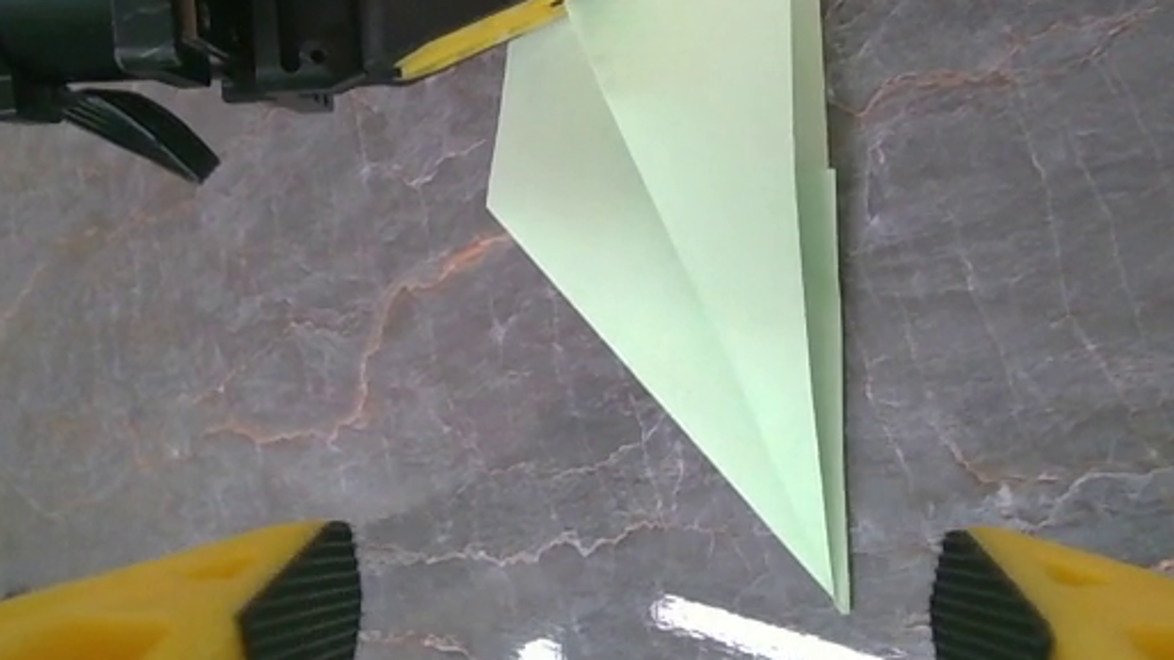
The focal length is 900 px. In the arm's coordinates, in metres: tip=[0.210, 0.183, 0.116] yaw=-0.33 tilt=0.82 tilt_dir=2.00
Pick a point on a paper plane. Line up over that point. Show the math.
Paper plane: at (704, 145)
Going straight down, the gripper lands at: (958, 451)
Offset right in the image ≈ -0.056 m
Offset up in the image ≈ 0.068 m
Image right, in the arm's axes = (cos(yaw), sin(yaw)) = (cos(-0.33), sin(-0.33)) = (0.946, -0.324)
Image up, in the arm's axes = (-sin(yaw), cos(yaw)) = (0.324, 0.946)
Move = offset right × image right + offset up × image up = -0.056 × (0.946, -0.324) + 0.068 × (0.324, 0.946) = (-0.031, 0.082) m
Target = tip + move = (0.210, 0.183) + (-0.031, 0.082) = (0.179, 0.265) m
Distance to move = √((-0.031)² + 0.082²) = 0.088 m
Already lined up (within 0.02 m)? 0.088 ≥ 0.02, so no
